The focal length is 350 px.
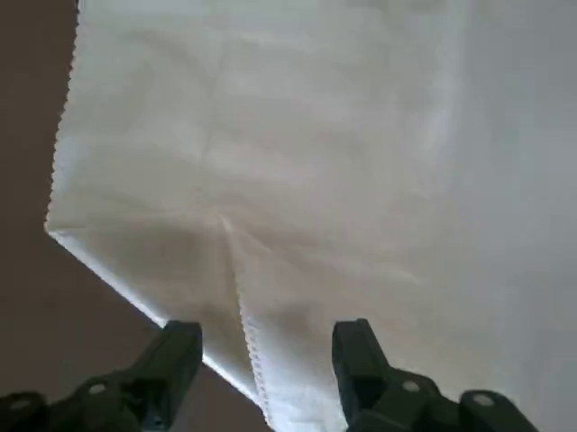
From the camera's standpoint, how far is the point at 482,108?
254 millimetres

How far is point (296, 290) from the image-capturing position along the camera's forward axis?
0.246 meters

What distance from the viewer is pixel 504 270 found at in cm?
27.5

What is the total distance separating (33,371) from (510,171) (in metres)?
0.363

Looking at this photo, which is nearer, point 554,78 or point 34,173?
point 34,173

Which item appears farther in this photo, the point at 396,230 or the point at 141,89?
the point at 396,230

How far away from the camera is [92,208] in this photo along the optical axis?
0.217 meters

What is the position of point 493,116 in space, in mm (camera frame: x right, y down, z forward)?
(150, -77, 257)

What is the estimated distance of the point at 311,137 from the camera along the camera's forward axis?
0.773 ft

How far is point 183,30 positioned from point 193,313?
0.182 m

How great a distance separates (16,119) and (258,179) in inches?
5.78

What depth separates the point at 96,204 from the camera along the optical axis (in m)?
0.217

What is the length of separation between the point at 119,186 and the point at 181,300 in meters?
0.084

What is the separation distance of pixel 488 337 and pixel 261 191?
0.218m

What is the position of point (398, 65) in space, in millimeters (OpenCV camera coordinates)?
(74, -107, 240)

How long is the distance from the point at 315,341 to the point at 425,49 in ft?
0.726

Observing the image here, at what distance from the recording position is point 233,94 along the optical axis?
22.3 cm

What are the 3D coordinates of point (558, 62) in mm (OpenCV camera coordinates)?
(201, -118, 260)

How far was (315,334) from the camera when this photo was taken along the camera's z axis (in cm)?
25.2

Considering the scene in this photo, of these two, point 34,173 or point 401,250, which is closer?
point 34,173

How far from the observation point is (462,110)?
252 mm
